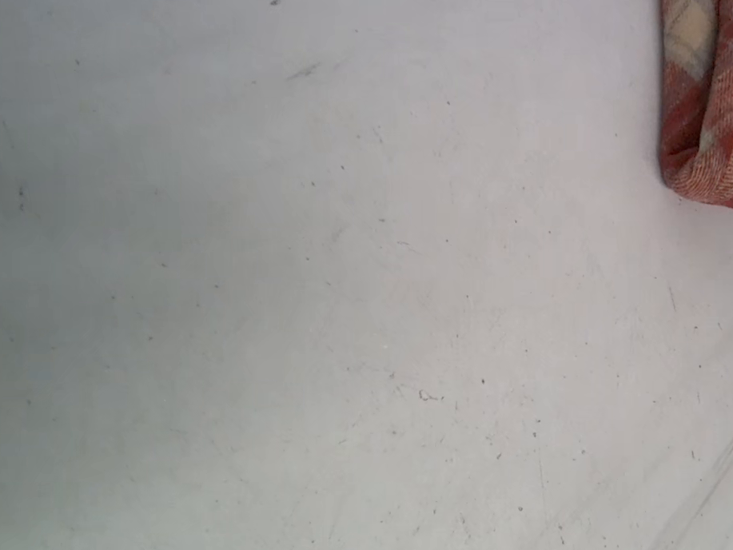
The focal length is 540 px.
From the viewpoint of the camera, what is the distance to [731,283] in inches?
11.63

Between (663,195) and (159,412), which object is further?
(663,195)

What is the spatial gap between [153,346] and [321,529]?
0.071 m

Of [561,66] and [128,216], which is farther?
[561,66]

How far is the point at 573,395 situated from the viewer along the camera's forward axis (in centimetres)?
22.9

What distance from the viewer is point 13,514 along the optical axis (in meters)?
0.155

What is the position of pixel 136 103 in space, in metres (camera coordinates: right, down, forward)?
(-0.058, -0.043, 0.179)

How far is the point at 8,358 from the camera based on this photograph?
0.523 feet

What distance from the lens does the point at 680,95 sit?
11.10 inches

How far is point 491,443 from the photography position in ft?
0.683

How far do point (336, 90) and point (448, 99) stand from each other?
4.6cm

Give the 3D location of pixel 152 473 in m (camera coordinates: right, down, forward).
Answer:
(-0.054, 0.050, 0.166)

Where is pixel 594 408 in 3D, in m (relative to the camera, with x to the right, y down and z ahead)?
(0.105, 0.059, 0.233)

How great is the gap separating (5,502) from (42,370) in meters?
0.029

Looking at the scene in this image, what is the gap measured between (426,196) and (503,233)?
3.8 cm

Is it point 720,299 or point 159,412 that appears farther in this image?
point 720,299

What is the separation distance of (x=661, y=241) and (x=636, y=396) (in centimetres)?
8.4

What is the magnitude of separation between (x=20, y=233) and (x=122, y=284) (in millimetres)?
22

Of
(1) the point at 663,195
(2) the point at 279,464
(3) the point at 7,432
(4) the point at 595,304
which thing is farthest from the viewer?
(1) the point at 663,195

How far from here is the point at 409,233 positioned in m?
0.207

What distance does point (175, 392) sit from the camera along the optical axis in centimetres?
17.1

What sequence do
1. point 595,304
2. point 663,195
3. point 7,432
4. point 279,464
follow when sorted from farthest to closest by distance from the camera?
point 663,195
point 595,304
point 279,464
point 7,432

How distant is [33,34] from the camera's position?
17.2cm
